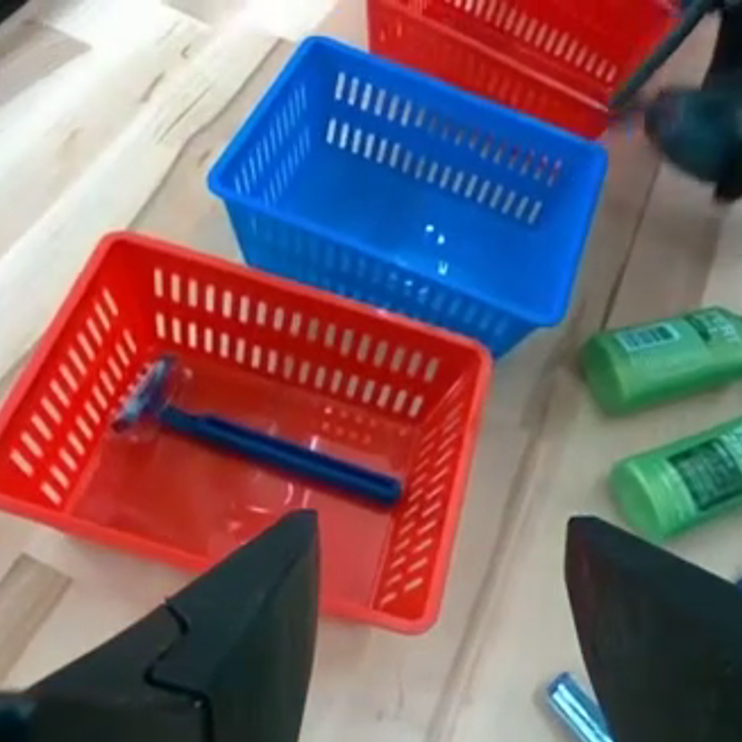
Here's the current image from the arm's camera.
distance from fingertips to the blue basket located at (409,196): 30.2 centimeters
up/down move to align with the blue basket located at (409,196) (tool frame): 3.3 centimeters up
